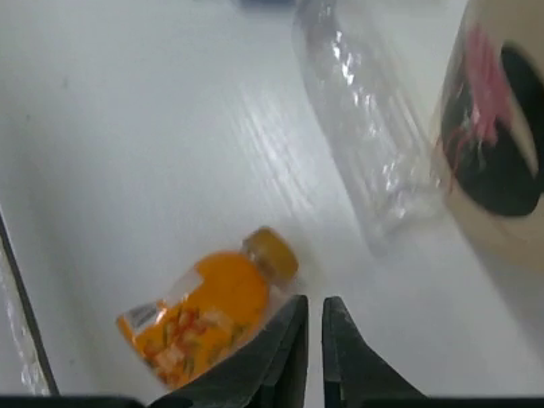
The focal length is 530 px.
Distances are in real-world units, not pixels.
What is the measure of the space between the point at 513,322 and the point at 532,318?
1.4cm

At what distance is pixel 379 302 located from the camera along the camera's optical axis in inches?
14.43

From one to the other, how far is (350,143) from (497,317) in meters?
0.169

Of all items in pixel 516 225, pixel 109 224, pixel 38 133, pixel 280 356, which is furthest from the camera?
pixel 38 133

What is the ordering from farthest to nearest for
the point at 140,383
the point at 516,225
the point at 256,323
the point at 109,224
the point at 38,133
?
the point at 38,133 → the point at 109,224 → the point at 140,383 → the point at 256,323 → the point at 516,225

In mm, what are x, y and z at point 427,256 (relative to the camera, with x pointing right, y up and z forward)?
(113, -38, 372)

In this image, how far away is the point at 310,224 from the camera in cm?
39.4

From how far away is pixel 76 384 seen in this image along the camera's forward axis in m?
0.381

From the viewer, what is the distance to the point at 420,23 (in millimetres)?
436

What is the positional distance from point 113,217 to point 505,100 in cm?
29.6

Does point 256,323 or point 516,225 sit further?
point 256,323

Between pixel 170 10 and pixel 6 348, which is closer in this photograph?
pixel 6 348

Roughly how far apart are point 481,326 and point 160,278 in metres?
0.233

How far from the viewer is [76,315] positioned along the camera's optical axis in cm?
39.9

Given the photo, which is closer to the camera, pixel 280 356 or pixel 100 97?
pixel 280 356

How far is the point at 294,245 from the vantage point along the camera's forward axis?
1.280 feet

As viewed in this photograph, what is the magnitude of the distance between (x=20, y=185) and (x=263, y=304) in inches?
8.96

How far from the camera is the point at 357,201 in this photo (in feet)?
1.293

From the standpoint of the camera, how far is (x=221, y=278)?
0.336 m

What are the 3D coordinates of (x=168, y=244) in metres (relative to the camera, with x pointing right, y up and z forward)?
(-0.076, -0.031, 0.406)

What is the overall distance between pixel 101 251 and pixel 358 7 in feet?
0.942

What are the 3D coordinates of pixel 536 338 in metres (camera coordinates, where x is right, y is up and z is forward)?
(0.182, -0.093, 0.341)

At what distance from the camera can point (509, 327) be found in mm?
346
